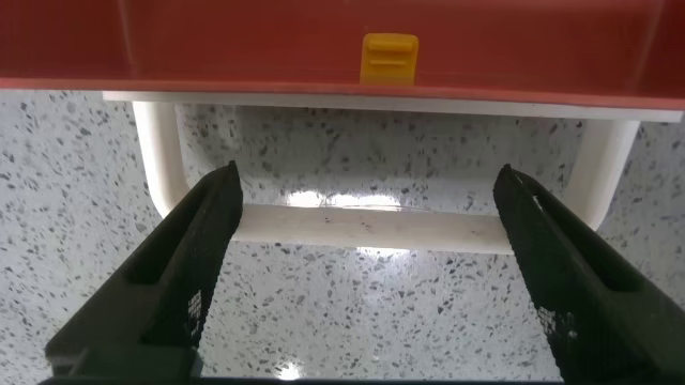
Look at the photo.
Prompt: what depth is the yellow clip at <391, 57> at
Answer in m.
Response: 0.096 m

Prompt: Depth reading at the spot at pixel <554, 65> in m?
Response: 0.126 m

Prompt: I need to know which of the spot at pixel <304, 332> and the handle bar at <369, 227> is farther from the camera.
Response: The spot at pixel <304, 332>

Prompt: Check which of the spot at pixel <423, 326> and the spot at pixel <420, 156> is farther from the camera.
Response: The spot at pixel <423, 326>

